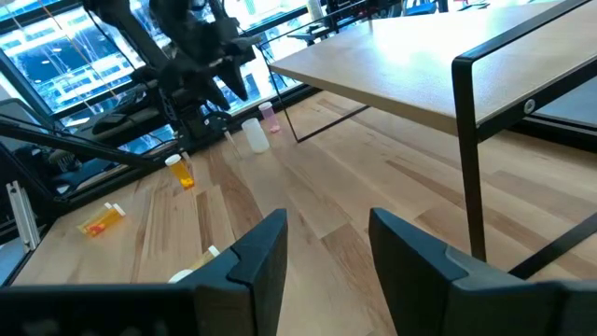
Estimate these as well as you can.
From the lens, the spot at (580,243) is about 237 millimeters away.
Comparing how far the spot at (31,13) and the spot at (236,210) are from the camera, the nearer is the spot at (236,210).
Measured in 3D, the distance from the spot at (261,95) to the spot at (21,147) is 538 millimeters.
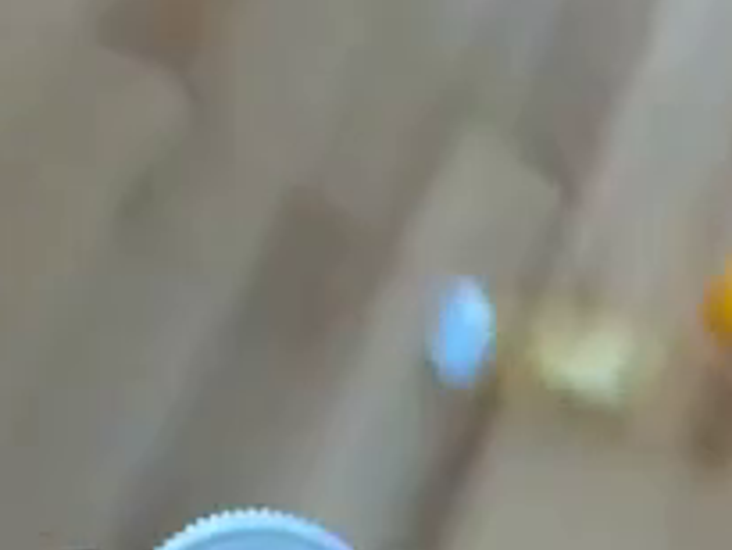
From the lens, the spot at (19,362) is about 327 millimeters away.
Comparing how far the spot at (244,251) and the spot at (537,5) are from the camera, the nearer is the spot at (244,251).
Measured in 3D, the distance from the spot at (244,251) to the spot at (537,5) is 145 millimeters.
